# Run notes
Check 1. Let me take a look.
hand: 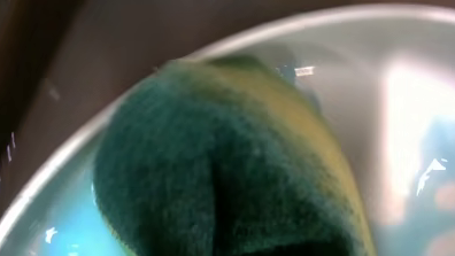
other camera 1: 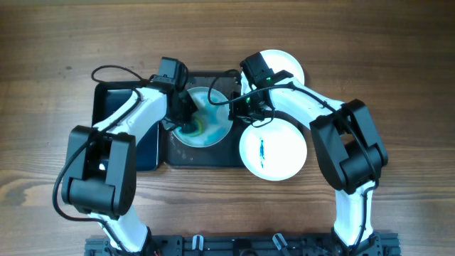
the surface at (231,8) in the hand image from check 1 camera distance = 87 millimeters
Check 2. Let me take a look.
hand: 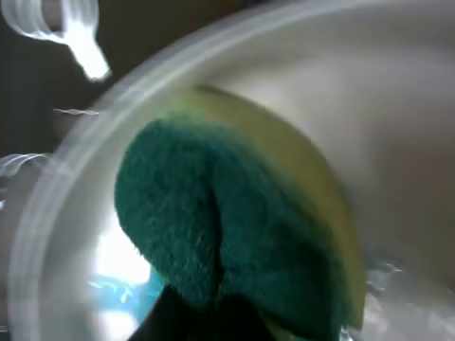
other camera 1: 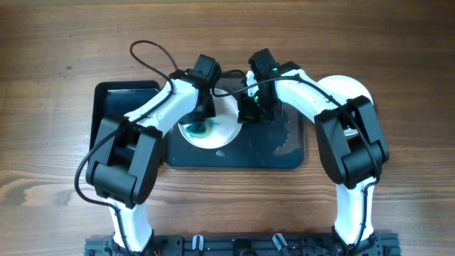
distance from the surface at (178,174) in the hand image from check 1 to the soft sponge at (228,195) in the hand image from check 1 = 11 millimeters
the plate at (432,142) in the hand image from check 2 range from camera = 90 millimeters
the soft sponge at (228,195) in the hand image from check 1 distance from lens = 77 millimeters
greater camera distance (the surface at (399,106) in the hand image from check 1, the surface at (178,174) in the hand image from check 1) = The surface at (399,106) in the hand image from check 1
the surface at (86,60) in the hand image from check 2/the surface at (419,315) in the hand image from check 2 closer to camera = The surface at (86,60) in the hand image from check 2
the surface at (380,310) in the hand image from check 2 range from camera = 106 millimeters
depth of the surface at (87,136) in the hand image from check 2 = 88 millimeters
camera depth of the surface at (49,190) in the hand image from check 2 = 93 millimeters
